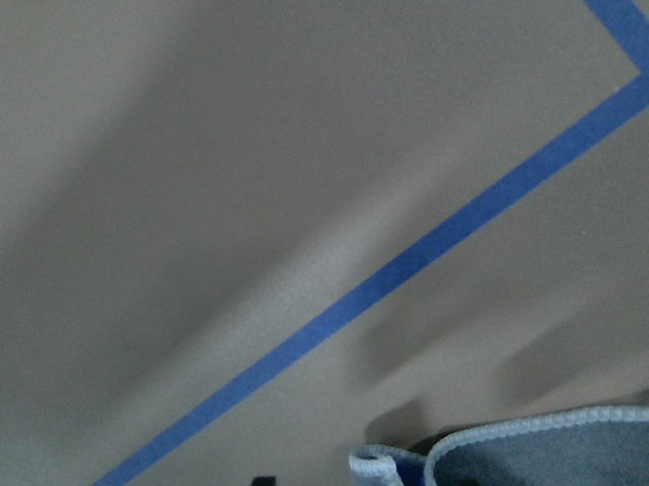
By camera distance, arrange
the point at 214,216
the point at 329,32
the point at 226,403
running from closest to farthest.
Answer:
the point at 329,32 → the point at 214,216 → the point at 226,403

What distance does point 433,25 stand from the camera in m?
0.158

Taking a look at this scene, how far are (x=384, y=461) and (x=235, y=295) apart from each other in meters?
0.088

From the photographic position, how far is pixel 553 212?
165 millimetres

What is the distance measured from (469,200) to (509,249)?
0.077 feet

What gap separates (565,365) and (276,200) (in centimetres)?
12.7

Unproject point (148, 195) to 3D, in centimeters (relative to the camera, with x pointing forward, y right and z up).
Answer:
(19.6, -7.4, 1.9)

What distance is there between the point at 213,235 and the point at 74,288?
0.248ft

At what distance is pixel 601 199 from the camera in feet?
0.528

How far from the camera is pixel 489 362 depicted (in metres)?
0.184

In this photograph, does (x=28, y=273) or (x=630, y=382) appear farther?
(x=28, y=273)

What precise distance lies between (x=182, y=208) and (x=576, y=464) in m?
0.188

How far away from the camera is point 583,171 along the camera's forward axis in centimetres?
16.0

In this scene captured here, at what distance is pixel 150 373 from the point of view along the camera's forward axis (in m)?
0.218

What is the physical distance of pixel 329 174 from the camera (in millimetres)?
178

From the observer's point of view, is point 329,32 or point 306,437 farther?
point 306,437

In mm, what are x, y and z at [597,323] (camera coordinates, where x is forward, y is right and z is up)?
(172, 100, -30)

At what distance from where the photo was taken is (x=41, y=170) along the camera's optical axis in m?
0.203

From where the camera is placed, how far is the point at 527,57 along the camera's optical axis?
15.5 centimetres

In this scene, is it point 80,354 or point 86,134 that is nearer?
point 86,134

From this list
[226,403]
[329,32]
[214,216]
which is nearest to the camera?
[329,32]

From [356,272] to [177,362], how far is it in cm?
9.4

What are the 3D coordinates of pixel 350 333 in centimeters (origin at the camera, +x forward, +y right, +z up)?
(19.3, 1.0, -3.8)
